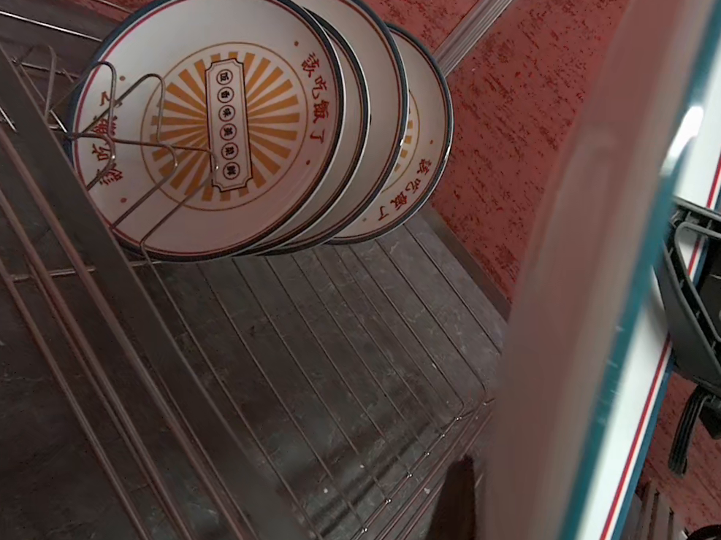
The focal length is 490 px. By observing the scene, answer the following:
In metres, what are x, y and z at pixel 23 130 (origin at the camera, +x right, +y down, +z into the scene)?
(-0.128, -0.054, 0.230)

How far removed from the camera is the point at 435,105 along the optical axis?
42.8 centimetres

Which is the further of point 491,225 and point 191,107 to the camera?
point 491,225

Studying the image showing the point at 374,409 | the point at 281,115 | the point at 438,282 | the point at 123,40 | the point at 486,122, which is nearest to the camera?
the point at 281,115

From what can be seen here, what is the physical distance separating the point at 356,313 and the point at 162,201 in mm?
199

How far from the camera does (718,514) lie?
25.33 inches

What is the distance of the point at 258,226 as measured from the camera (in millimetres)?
331

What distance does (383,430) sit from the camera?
415 millimetres

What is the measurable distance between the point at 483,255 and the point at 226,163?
595 mm

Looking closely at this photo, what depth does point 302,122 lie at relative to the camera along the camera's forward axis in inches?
13.31

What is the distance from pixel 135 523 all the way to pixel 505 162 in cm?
71.7

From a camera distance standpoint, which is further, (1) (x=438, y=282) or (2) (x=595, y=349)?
(1) (x=438, y=282)

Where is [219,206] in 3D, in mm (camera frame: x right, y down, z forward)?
(-84, -40, 345)

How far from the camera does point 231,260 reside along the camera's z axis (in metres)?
0.432

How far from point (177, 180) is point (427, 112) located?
20.6cm

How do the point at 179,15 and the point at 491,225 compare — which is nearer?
the point at 179,15

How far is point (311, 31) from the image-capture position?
0.332 m

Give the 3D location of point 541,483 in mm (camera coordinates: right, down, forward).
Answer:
(23, 25, 62)

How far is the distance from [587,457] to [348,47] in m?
0.339

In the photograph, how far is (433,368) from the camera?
51.9 centimetres

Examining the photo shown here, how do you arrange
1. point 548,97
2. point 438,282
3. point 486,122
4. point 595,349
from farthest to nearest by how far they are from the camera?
point 486,122, point 548,97, point 438,282, point 595,349

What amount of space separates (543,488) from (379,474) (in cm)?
33.9

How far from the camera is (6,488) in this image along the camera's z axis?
10.20 inches
